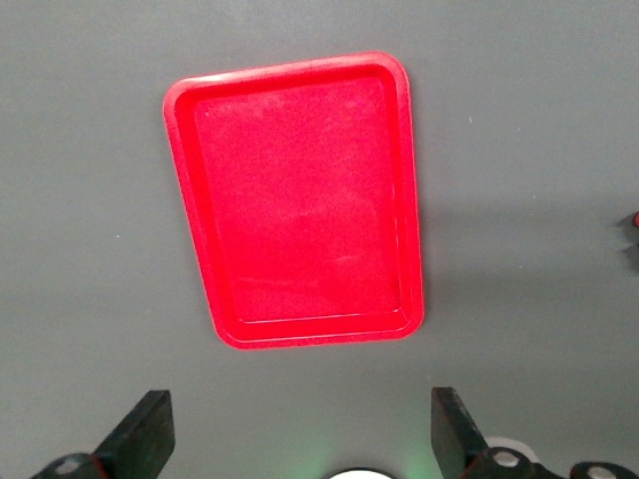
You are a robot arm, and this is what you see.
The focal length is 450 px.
Please tell me whether pixel (579, 289) or pixel (173, 400) is farther from the camera. Format: JSON
=> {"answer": "pixel (173, 400)"}
Please tell me whether pixel (399, 453) or pixel (608, 164) is farther from the camera. Format: JSON
=> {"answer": "pixel (399, 453)"}
What's the depth of pixel (279, 230) in this frame? Use mm. Format: JSON
=> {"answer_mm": 546}
At what distance from the camera does pixel (528, 154) appear? Use mm. Format: JSON
=> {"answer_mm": 491}
What's the 3D distance pixel (399, 453) to pixel (173, 400)? Use mm. Format: JSON
=> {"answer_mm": 338}
please estimate depth for pixel (389, 147)
Use mm. Format: JSON
=> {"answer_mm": 501}
Work out how far pixel (579, 289) is from pixel (608, 164). Use mm. Format: JSON
=> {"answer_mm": 153}
